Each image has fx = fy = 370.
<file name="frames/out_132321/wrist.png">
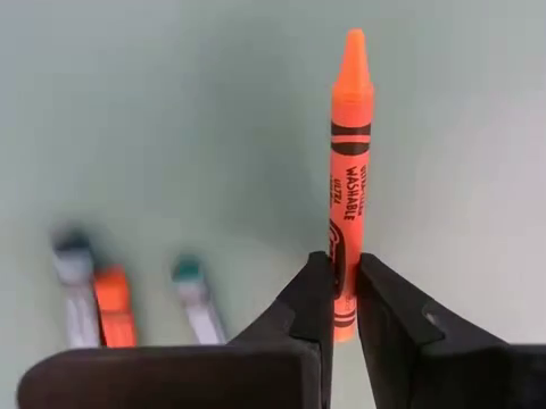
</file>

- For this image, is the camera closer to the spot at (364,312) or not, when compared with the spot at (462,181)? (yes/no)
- yes
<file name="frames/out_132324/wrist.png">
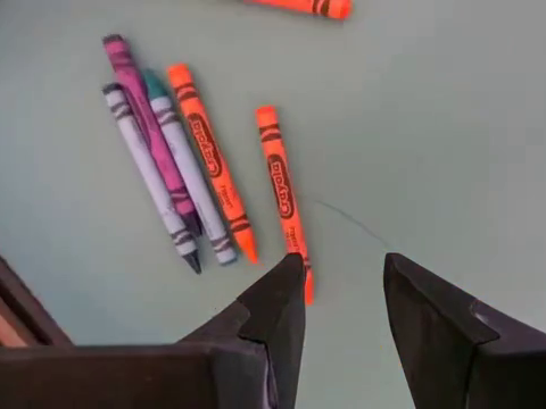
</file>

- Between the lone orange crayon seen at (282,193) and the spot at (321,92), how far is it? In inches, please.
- 1.7 in
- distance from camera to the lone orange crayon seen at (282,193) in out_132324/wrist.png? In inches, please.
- 6.1 in
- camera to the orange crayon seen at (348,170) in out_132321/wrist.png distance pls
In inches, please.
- 3.3 in
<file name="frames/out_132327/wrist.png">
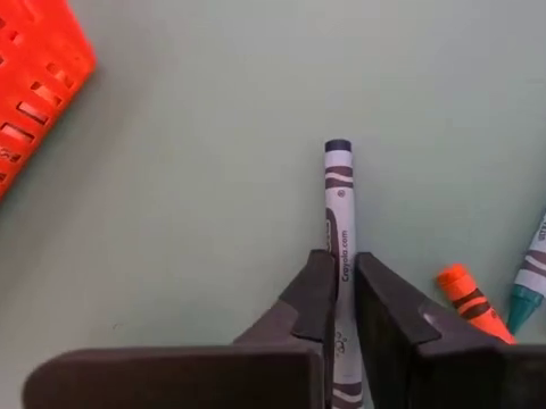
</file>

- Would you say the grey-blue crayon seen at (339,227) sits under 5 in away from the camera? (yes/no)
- yes
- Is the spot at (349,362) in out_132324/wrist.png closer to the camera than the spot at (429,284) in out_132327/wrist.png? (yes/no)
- no
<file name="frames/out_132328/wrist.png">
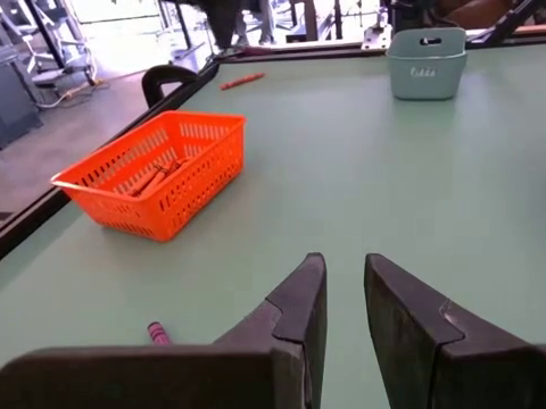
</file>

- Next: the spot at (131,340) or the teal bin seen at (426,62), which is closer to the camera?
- the spot at (131,340)
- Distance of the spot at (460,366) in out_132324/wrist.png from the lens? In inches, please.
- 2.3 in
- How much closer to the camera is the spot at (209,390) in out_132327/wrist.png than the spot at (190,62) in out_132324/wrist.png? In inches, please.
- 4.6 in
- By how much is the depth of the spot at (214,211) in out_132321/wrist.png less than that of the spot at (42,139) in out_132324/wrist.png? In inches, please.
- 2.5 in
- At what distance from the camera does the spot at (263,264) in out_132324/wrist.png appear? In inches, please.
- 6.5 in
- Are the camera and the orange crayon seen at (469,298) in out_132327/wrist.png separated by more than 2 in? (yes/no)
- yes
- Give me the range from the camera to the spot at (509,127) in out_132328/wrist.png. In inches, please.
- 16.4 in
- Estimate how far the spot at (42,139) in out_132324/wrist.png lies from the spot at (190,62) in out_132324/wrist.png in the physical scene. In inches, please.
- 3.0 in
